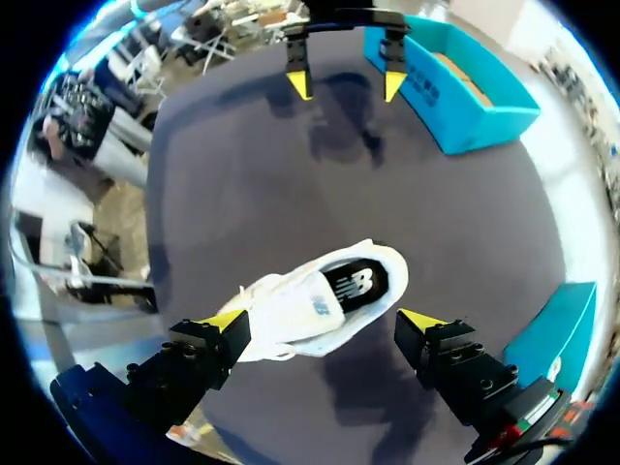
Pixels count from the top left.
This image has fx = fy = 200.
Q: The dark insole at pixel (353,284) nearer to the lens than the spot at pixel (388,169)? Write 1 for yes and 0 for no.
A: 1
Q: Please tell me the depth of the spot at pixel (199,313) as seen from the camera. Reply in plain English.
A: The camera sees the spot at pixel (199,313) at a depth of 29.7 cm.
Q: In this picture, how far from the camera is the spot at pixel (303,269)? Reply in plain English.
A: Measured from the camera, the spot at pixel (303,269) is 21.5 cm away.
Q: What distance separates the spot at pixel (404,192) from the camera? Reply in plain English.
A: The spot at pixel (404,192) is at a depth of 30.7 cm.
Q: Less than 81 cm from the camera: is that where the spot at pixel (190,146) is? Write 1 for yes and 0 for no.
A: 1
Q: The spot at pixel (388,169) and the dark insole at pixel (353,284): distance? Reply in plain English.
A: The real-world distance between the spot at pixel (388,169) and the dark insole at pixel (353,284) is approximately 19.9 cm.
